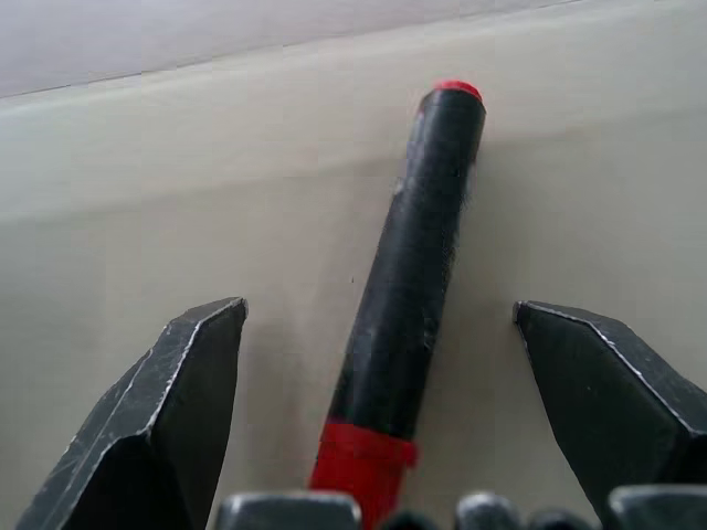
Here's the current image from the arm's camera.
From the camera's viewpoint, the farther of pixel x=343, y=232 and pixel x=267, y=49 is pixel x=267, y=49.
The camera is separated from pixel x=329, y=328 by 105 millimeters.
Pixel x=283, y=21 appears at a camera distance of 141 millimeters.
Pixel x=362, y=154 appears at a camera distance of 122 millimeters.
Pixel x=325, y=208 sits 116 millimeters from the camera.
